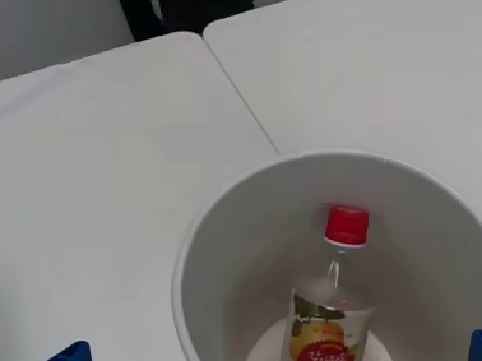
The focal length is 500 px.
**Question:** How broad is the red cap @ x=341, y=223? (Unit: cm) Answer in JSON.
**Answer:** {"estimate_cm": 3.0}

